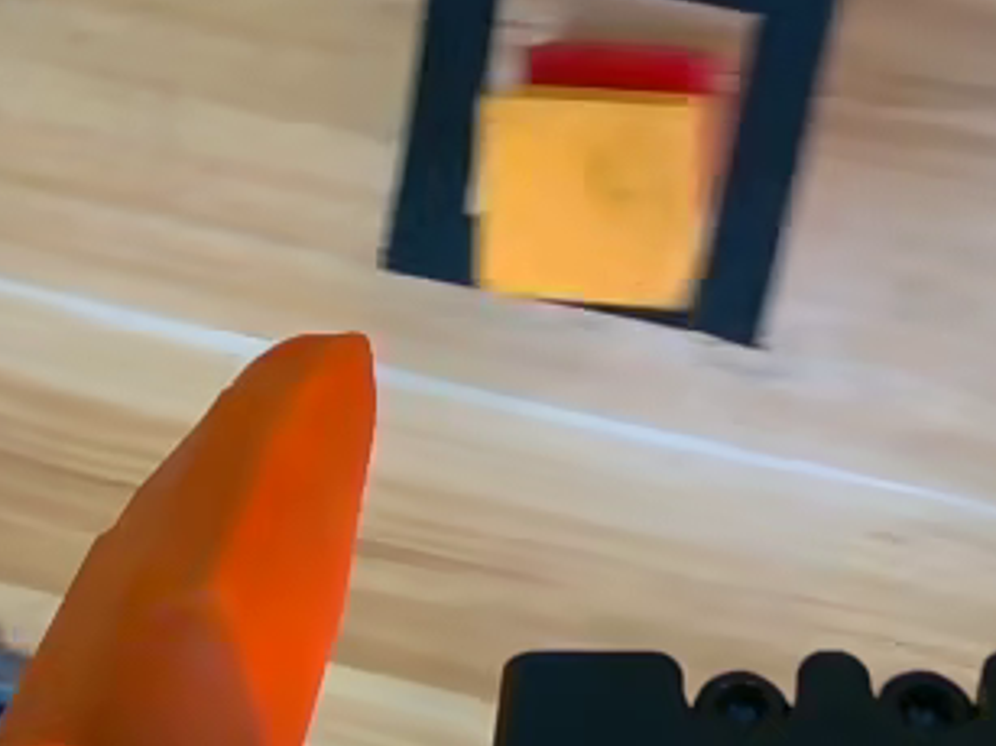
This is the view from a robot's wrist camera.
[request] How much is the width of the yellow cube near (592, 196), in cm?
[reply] About 4.5 cm
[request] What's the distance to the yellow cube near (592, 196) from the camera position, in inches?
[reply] About 9.7 in
